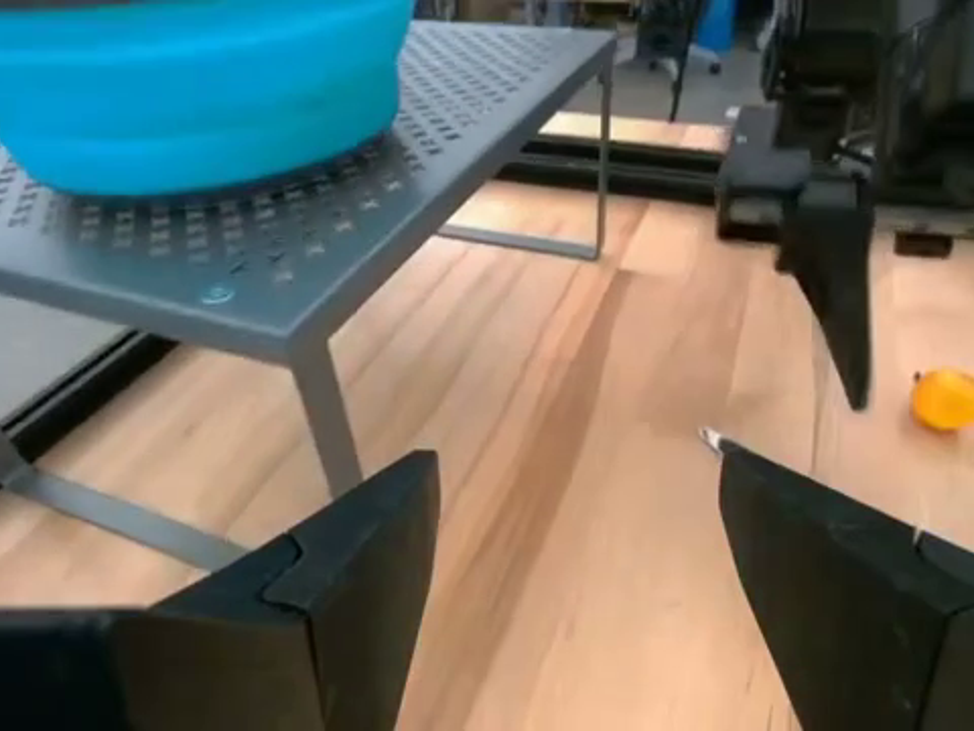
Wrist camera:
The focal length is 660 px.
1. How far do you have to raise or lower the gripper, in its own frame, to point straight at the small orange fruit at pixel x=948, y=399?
Move 70 mm down.
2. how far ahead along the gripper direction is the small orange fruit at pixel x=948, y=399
Close to 210 mm.
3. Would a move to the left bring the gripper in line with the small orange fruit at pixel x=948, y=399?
no
